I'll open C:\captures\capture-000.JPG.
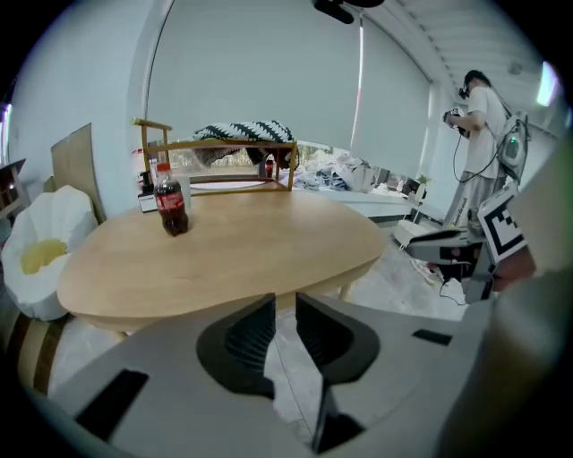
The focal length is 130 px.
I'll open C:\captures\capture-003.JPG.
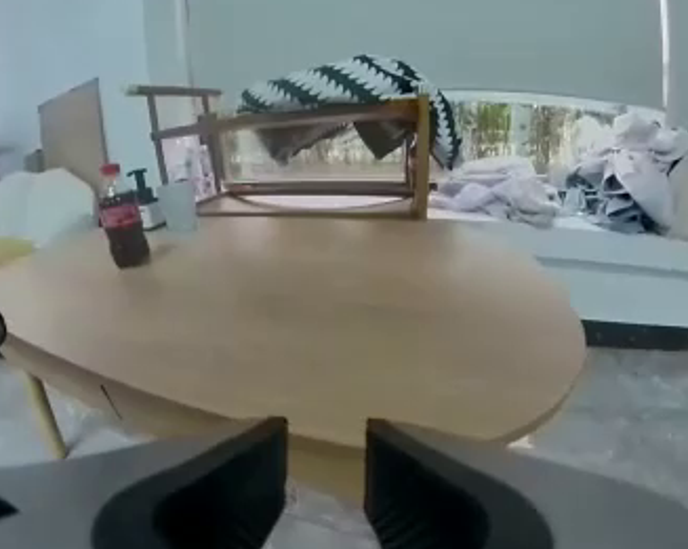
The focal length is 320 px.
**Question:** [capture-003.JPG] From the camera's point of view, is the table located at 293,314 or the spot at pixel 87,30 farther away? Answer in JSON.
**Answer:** {"result": "spot at pixel 87,30"}

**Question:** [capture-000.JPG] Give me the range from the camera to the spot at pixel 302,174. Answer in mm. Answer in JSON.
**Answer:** {"result_mm": 1038}

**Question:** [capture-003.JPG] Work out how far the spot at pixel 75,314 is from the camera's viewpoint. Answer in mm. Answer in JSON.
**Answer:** {"result_mm": 314}

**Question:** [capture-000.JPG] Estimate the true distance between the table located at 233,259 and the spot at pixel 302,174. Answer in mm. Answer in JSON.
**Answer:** {"result_mm": 971}

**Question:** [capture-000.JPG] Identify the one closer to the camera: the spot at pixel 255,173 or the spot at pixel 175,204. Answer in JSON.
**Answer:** {"result": "spot at pixel 175,204"}

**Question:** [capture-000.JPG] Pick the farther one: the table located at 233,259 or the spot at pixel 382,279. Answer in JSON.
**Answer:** {"result": "spot at pixel 382,279"}

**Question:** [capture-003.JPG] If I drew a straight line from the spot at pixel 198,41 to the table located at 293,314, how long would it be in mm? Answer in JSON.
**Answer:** {"result_mm": 1322}

